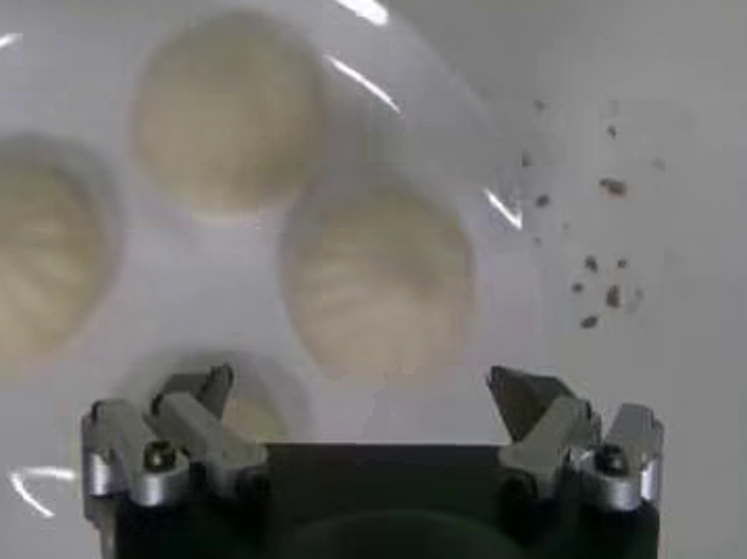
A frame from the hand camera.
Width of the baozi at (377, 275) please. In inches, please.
approximately 3 inches
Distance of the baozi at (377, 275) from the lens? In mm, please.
approximately 313 millimetres
